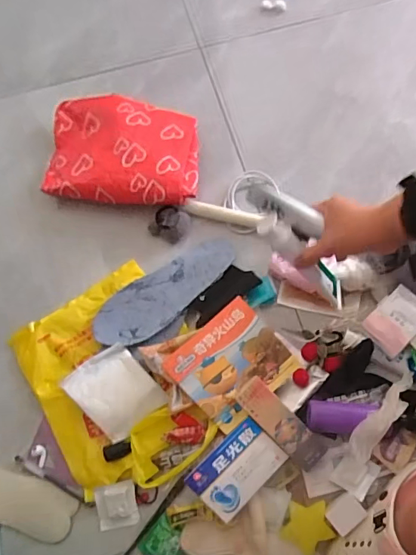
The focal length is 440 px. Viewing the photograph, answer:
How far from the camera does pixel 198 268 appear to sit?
0.738 meters

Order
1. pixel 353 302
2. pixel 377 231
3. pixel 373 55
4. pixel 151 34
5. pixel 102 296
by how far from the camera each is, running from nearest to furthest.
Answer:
pixel 377 231 → pixel 353 302 → pixel 102 296 → pixel 373 55 → pixel 151 34

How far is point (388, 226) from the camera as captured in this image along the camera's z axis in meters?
0.478

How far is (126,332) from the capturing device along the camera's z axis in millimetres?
704

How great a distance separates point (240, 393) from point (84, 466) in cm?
25.9

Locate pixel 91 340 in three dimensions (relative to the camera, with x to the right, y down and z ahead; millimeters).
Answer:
(-172, 110, 727)

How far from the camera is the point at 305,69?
0.919 meters

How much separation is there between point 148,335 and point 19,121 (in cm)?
49.8

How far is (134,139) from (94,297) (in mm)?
269

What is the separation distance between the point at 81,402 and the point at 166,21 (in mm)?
752

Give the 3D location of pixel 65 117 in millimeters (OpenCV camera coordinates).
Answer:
(-223, -250, 893)

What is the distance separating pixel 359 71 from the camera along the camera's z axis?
90.0 cm

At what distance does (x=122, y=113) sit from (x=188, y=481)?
2.034 feet

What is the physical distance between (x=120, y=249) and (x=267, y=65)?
0.456m

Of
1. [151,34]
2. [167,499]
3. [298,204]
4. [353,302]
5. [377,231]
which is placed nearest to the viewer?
[377,231]

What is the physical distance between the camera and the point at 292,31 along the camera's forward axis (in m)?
0.962

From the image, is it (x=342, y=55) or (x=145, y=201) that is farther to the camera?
(x=342, y=55)

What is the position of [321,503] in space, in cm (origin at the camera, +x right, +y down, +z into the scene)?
(15.3, 31.2, 53.5)

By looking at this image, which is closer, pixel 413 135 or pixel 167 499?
pixel 167 499

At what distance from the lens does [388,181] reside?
773mm

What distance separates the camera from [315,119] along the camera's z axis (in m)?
0.868

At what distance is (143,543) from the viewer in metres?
0.574
